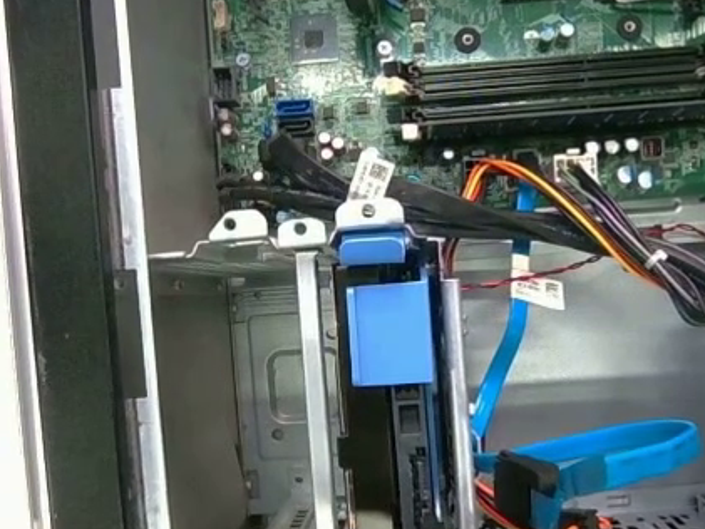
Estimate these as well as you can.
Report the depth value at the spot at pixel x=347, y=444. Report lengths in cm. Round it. Estimated at 18cm.
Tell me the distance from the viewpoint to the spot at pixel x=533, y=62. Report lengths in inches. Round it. It's 12in away.
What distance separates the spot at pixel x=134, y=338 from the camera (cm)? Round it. Looks like 17cm.
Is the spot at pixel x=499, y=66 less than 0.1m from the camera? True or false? false
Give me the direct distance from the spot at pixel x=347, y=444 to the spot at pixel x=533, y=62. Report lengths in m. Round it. Estimated: 0.21m.
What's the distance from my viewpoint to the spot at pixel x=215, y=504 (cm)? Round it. 26cm or so.
